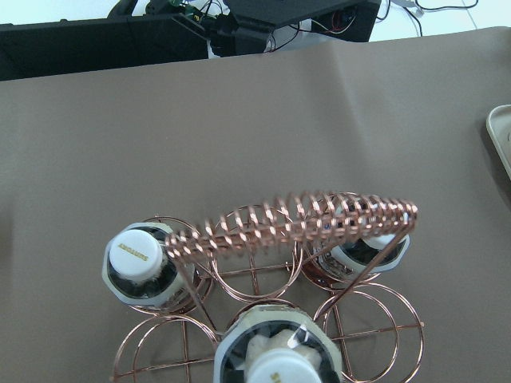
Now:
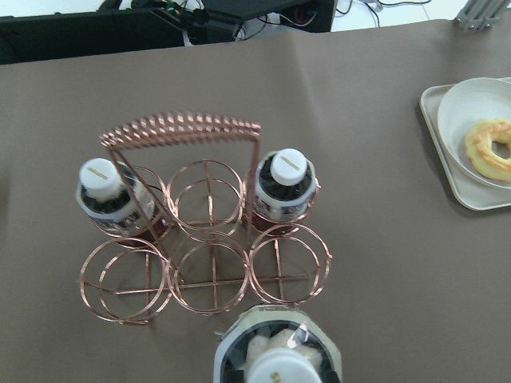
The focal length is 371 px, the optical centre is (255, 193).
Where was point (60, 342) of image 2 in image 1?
out of view
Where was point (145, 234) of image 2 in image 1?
[187, 306]
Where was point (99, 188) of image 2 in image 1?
[137, 274]
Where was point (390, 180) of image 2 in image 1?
[457, 218]
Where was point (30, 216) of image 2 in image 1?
[36, 266]
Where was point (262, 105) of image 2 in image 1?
[304, 128]
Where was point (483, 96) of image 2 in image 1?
out of view
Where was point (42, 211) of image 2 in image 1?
[50, 260]
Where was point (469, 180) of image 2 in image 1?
out of view
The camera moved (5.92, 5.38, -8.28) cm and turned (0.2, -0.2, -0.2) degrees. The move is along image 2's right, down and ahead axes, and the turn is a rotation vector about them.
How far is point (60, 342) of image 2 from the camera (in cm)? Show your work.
Match in image 1: out of view, so can't triangulate
Depth ≈ 46.1 cm
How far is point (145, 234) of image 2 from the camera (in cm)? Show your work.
Match in image 1: (187, 306)
Lens distortion: small
With the camera's turn undone = (187, 306) rotated by (-0.2, 0.2, 0.2) degrees = (188, 307)
Shift in y = 307 - 234 = 73 px
Pixels from centre = 307 - 193 = 114 px
Depth = (focal length * move down - pixels from centre * move ahead) / shift = (371 * 5.38 - 114 * (-8.28)) / 73 = (1995.98 - (-943.92)) / 73 = 2939.9 / 73 = 40.3 cm
